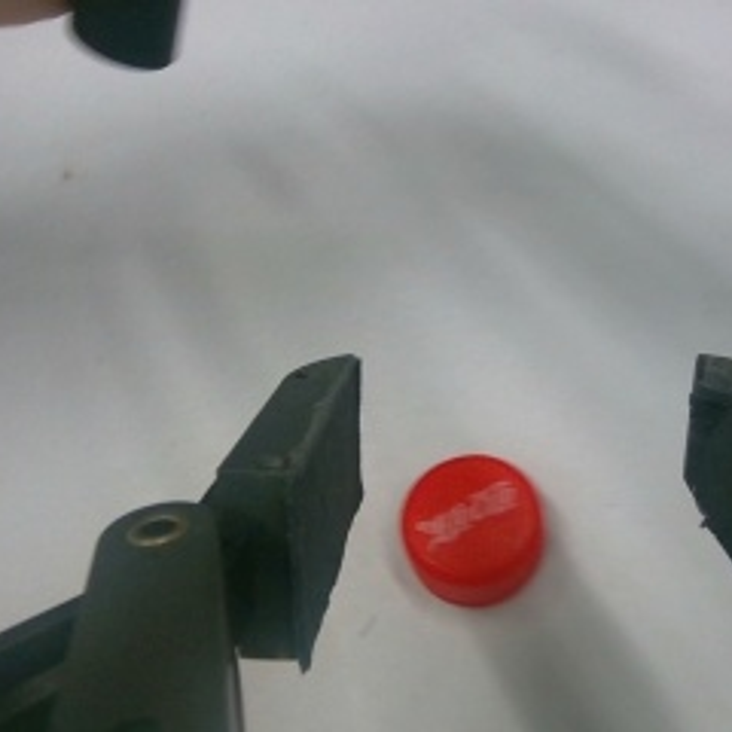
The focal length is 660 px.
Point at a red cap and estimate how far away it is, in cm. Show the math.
Pixel: (474, 529)
Endpoints: (472, 455), (472, 605)
Size in the image = 605 - 455 = 150 px
Actual size ≈ 3.0 cm
Depth = focal length × actual size / size in the image = 660 × 3.0 / 150 = 13.2 cm
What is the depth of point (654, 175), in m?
0.204
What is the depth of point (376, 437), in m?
0.158
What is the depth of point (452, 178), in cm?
21.4
